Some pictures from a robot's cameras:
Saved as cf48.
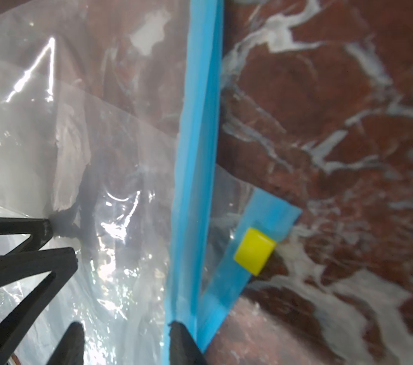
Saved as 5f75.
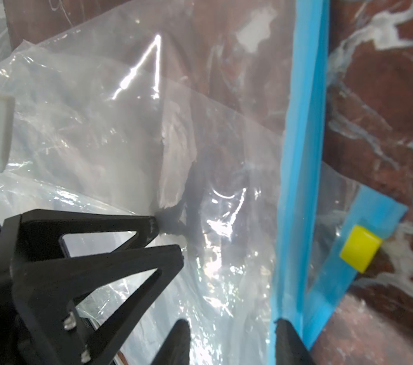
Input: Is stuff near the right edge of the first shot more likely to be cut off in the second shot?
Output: Yes.
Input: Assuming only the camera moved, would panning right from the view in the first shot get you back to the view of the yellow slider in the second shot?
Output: No.
